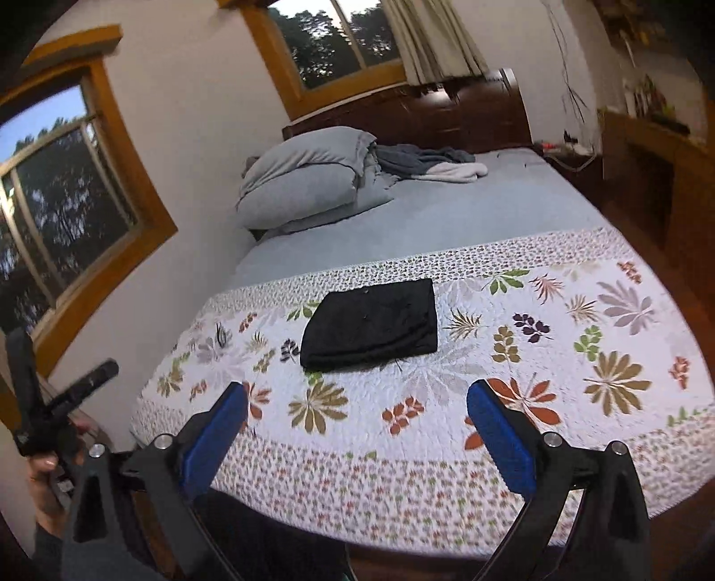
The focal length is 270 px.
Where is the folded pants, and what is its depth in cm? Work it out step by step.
Position in the image: (373, 325)
Edges: (302, 335), (437, 318)
Apparent span = sqrt((437 - 302)**2 + (335 - 318)**2) = 136 px
Real span ~ 32.4 cm
Depth = focal length * real span / apparent span = 270 * 32.4 / 136 = 64.3 cm
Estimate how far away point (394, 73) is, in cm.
139.9
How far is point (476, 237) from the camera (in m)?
0.81
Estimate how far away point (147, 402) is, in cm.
71.4
